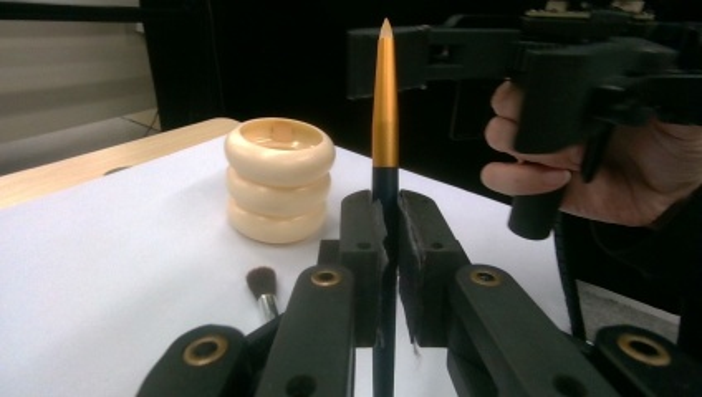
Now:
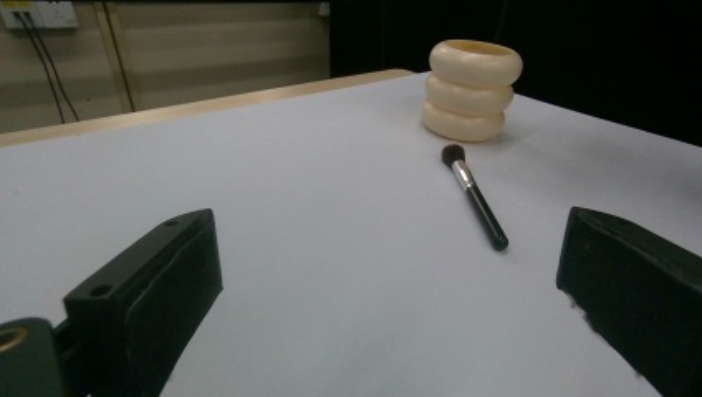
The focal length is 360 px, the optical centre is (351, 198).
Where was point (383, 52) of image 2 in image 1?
[220, 77]
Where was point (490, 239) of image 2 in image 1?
out of view
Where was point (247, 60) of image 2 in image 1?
[40, 85]
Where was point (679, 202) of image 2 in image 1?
hidden
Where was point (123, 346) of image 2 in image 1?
on the gripper
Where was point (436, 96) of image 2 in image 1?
[240, 197]
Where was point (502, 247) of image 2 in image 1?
out of view
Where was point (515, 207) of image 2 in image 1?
hidden
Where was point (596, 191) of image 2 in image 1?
hidden
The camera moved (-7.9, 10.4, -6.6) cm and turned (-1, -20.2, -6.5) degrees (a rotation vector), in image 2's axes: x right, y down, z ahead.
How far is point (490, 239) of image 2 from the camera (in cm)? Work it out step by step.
Match in image 1: out of view, so can't triangulate
Depth by eye ≈ 26.9 cm
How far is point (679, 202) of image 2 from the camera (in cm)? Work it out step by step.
Match in image 1: hidden, so can't triangulate
Depth by eye ≈ 34.3 cm
